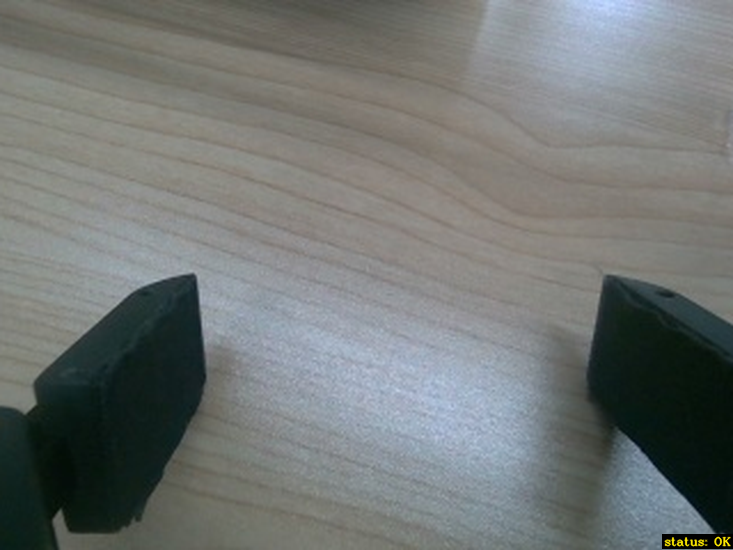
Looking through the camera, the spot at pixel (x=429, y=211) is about 0.124 meters away.
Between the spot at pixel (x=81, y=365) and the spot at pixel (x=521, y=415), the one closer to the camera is the spot at pixel (x=81, y=365).
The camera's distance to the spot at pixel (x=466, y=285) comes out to 0.115 meters.
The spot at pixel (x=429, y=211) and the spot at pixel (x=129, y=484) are 0.087 meters apart.
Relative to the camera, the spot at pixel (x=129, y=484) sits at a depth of 0.064 meters.
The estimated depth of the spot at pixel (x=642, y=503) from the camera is 0.094 meters.
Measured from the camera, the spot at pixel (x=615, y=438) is 0.099 meters away.
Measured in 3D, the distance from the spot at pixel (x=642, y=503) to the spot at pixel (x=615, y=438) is 0.012 meters.
